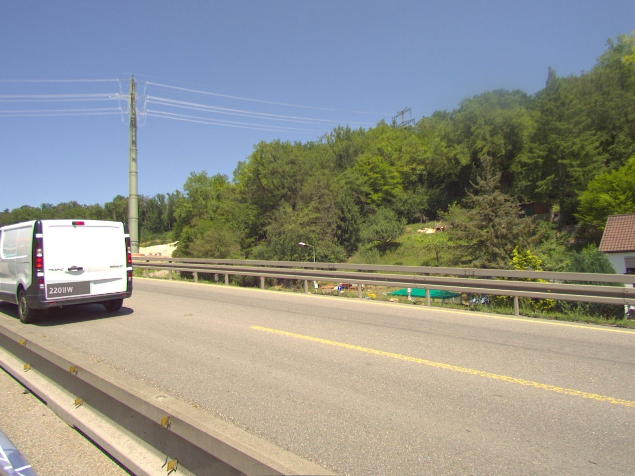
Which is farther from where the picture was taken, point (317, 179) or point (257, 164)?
point (257, 164)

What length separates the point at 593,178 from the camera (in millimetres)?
44911

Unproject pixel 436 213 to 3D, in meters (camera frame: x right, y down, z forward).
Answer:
(20.24, -4.12, 68.14)

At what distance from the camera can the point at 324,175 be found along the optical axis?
66516 mm

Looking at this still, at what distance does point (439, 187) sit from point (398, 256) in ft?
65.6

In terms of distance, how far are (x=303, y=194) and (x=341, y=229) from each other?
8.68m

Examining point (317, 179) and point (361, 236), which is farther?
point (361, 236)

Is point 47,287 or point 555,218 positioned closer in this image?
point 47,287

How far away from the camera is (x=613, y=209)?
1508 inches

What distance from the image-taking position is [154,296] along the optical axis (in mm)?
7082

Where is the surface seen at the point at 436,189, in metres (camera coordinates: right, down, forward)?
(20.57, -8.15, 69.42)

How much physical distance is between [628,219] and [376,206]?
1667 inches

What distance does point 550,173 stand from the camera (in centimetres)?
4859

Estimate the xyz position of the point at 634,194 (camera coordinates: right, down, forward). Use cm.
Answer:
(3002, -399, 3849)

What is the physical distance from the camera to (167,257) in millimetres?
7395

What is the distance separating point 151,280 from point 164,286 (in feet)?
1.05

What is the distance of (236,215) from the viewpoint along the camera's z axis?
2969 inches

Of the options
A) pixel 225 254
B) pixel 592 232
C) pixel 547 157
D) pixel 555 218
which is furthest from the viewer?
pixel 225 254

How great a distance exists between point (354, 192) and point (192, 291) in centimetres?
5908

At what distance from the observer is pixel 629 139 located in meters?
51.6

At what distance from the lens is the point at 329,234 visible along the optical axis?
196 feet

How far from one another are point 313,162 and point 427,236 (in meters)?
28.7

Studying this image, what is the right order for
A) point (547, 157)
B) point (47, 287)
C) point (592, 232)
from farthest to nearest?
1. point (547, 157)
2. point (592, 232)
3. point (47, 287)
